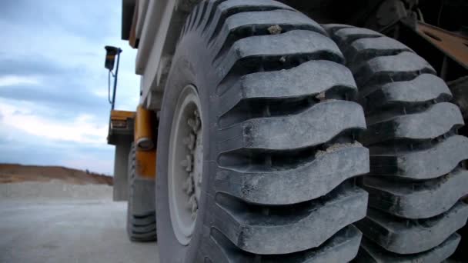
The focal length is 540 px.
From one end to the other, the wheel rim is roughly ninety-four centimetres.
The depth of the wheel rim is three hundred twenty-three centimetres.
